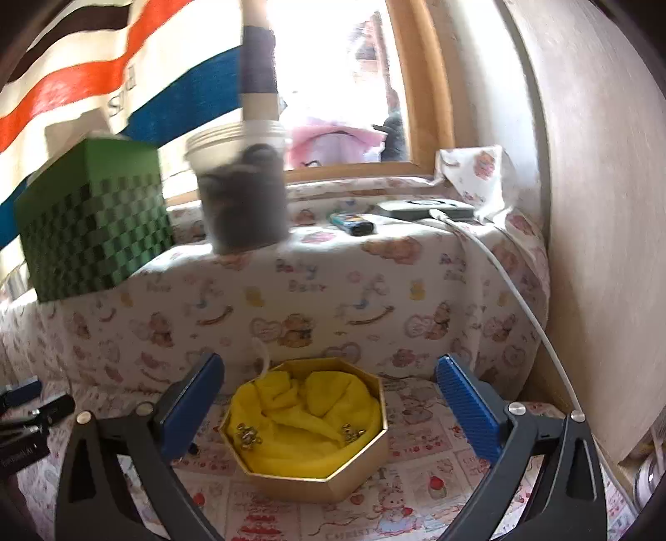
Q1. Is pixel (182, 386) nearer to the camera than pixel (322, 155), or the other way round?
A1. Pixel (182, 386)

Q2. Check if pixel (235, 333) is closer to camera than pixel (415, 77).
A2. Yes

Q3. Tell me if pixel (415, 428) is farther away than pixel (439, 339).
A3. No

